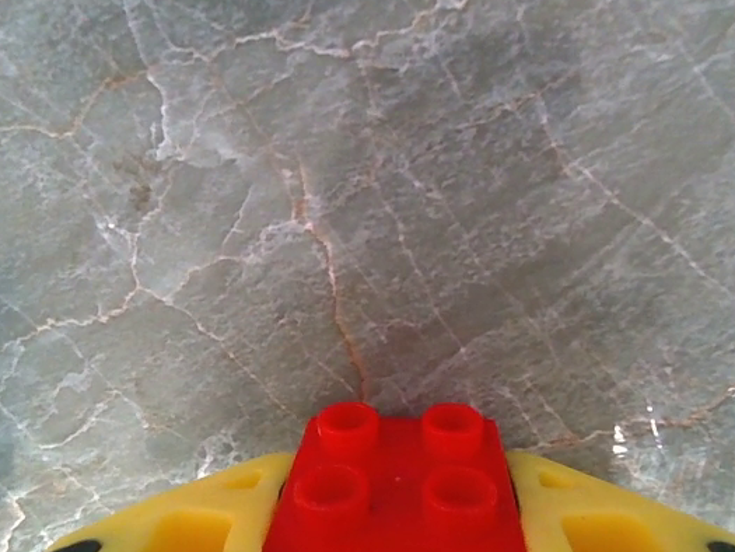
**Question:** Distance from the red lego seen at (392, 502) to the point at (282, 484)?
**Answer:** 1.8 centimeters

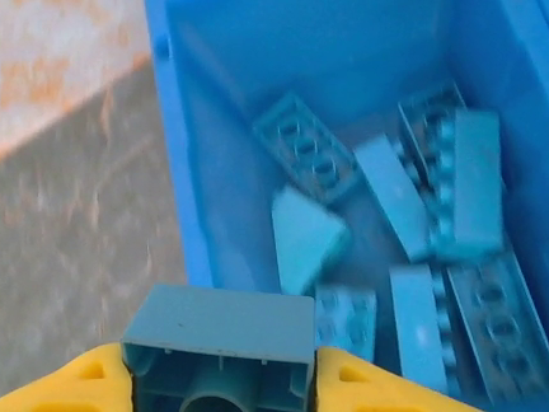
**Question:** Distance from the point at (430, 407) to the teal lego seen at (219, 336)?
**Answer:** 3.4 centimeters

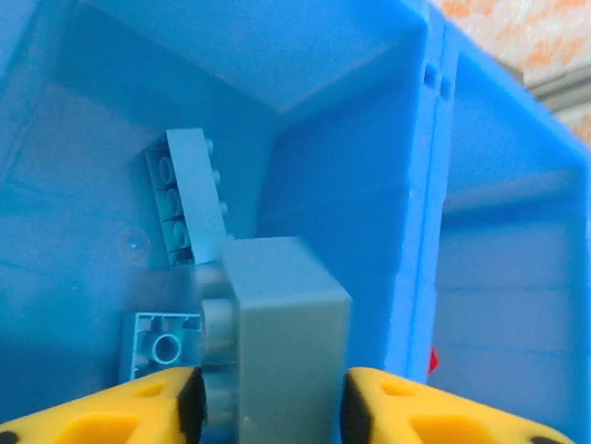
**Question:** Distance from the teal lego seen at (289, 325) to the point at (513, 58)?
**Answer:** 49.4 centimeters

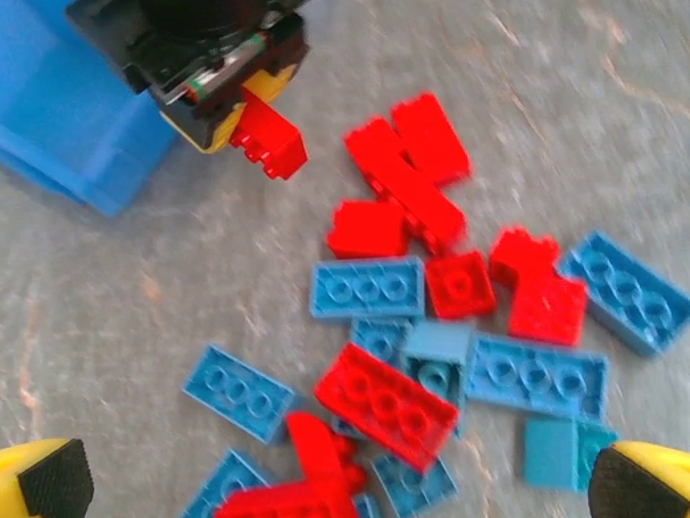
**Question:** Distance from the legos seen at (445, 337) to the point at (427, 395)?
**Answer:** 3.8 centimeters

